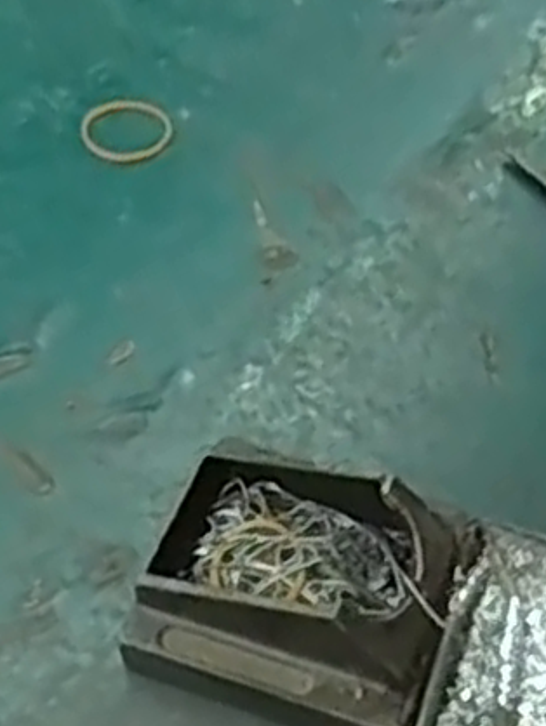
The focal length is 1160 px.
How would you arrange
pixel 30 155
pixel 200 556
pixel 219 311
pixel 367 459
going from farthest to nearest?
pixel 30 155, pixel 219 311, pixel 367 459, pixel 200 556

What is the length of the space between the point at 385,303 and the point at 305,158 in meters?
0.080

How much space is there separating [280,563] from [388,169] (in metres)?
0.191

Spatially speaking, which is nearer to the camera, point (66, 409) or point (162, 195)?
point (66, 409)

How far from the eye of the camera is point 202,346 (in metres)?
0.413

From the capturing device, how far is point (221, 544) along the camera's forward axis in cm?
34.6

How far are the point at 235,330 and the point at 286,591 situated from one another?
4.56 inches

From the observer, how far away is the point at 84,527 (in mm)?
371

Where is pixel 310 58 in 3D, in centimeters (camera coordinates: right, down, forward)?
(1.7, -12.5, 51.5)

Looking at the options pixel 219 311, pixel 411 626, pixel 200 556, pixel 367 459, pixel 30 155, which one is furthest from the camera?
pixel 30 155

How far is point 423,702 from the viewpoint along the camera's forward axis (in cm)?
31.4

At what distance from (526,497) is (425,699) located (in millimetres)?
84

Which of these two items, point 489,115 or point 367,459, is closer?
point 367,459

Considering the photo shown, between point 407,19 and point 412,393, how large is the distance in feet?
0.667

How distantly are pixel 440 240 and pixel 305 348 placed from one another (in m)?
0.071

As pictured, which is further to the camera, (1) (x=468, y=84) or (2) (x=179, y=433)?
(1) (x=468, y=84)

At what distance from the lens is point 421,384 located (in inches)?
15.72

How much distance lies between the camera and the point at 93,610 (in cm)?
35.1

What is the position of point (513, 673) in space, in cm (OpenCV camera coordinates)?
(6.8, 8.8, 31.6)

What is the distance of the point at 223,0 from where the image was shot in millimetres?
540

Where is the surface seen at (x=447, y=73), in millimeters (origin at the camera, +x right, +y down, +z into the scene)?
(74, -118, 504)

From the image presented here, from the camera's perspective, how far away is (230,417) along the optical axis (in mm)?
393

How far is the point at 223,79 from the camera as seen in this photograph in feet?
1.653
